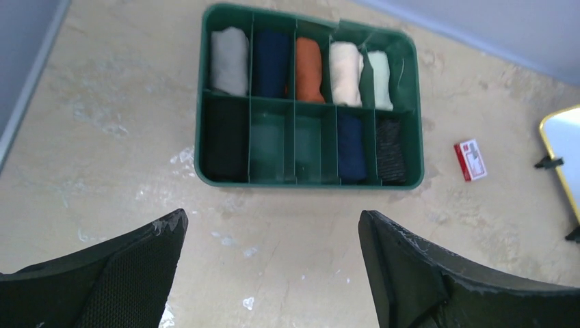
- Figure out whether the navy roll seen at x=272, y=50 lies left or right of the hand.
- I'd say left.
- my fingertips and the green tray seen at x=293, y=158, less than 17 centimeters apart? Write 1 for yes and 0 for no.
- 0
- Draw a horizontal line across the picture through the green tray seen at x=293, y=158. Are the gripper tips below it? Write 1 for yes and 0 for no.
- 1.
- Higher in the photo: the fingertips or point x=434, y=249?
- In the photo, the fingertips appear higher than point x=434, y=249.
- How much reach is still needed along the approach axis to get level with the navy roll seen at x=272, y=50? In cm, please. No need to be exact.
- 31 centimeters in the pointing direction.
